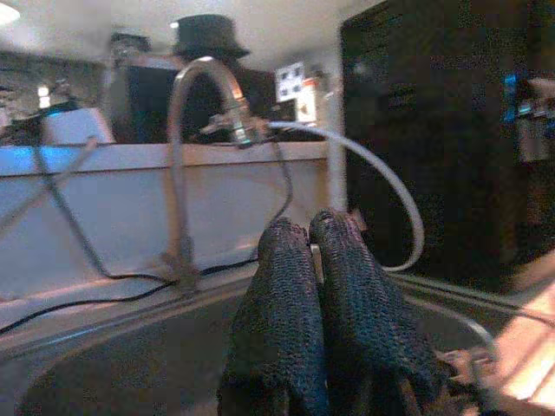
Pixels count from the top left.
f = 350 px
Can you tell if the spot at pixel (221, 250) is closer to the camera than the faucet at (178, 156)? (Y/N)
N.
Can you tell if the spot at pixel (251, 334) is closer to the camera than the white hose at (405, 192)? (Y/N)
Y.
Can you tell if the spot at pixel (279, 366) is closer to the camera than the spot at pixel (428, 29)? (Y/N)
Y.
